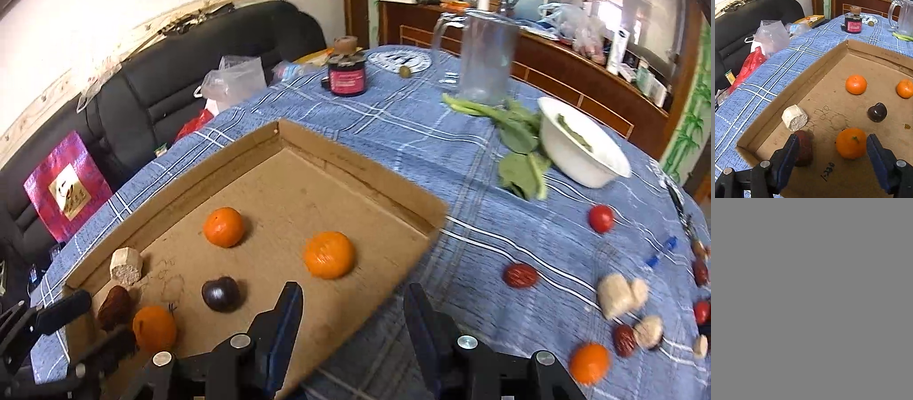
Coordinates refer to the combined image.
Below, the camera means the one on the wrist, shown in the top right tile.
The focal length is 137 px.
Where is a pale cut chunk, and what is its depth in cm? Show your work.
Location: (795, 119)
Endpoints: (784, 124), (804, 111)
Size in pixels = sqrt((804 - 784)^2 + (124 - 111)^2) = 24 px
Physical size ≈ 3.0 cm
Depth = focal length * physical size / size in pixels = 137 * 3.0 / 24 = 17.1 cm
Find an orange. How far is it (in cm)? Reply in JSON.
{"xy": [851, 146], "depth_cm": 13.6}
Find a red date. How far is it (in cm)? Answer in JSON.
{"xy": [804, 147], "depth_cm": 13.9}
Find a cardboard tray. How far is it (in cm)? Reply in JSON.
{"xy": [798, 89], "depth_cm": 20.5}
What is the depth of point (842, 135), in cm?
14.6
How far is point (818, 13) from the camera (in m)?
1.292
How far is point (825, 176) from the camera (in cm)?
13.8
